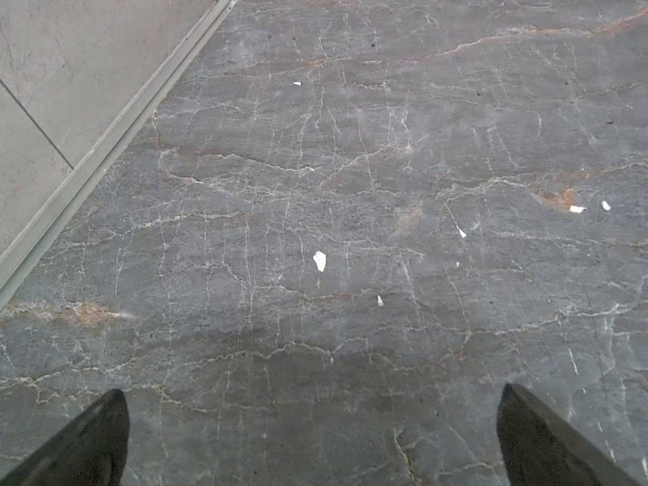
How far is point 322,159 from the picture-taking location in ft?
0.716

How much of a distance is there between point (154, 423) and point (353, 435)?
79mm

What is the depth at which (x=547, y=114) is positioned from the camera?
0.221 metres

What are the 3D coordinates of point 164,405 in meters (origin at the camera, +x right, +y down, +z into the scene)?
(-0.066, 0.061, 0.158)

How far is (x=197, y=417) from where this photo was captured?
0.507ft

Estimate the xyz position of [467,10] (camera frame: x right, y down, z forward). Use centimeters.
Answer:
(11.6, -17.6, 28.7)

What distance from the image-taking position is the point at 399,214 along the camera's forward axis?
0.640 ft

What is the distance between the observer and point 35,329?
17.9cm

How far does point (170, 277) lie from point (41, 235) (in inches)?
5.95

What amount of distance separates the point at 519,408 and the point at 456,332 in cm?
5.9

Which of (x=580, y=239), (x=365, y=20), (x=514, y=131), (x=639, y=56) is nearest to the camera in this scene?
(x=580, y=239)

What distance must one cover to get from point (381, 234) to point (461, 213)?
0.139 ft

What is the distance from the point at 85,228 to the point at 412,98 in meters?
0.212

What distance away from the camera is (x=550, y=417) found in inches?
4.17

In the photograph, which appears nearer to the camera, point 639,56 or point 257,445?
point 257,445

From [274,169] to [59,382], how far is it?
14.0 centimetres

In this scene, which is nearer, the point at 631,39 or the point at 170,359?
the point at 170,359

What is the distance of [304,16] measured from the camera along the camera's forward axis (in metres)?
0.303

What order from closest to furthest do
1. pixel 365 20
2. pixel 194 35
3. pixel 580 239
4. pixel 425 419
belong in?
pixel 425 419 → pixel 580 239 → pixel 365 20 → pixel 194 35

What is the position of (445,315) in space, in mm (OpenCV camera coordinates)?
(53, 29, 167)

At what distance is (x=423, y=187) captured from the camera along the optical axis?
202 mm

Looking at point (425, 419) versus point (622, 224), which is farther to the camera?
point (622, 224)

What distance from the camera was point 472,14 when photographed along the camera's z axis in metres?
0.284
